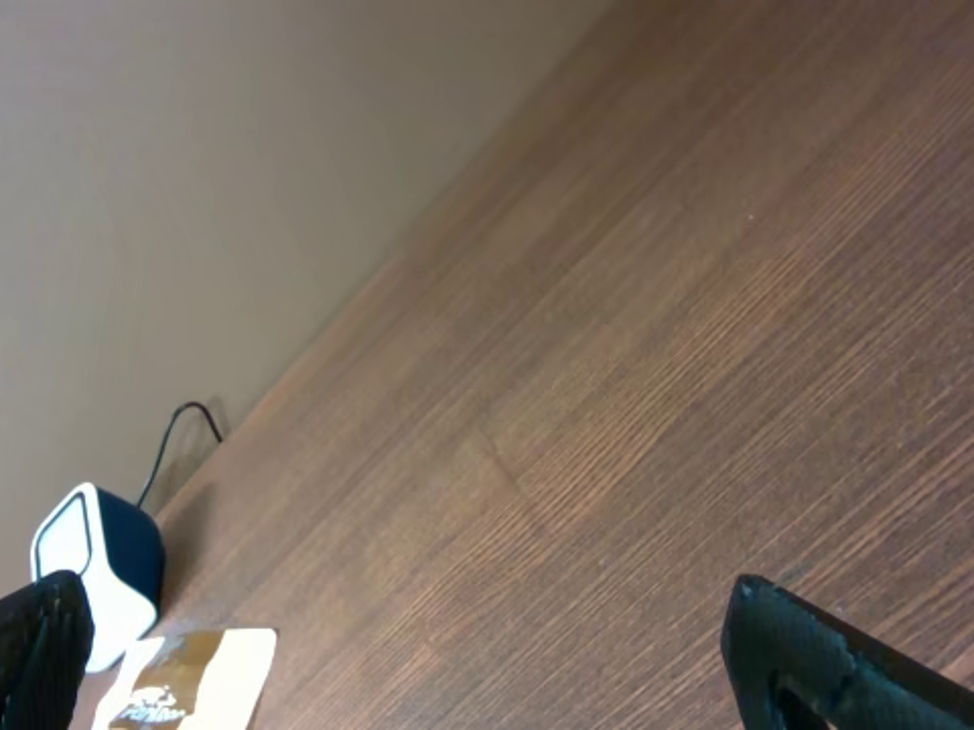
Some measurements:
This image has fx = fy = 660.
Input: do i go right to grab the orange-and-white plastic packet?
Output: no
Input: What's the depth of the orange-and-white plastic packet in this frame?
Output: about 0.418m
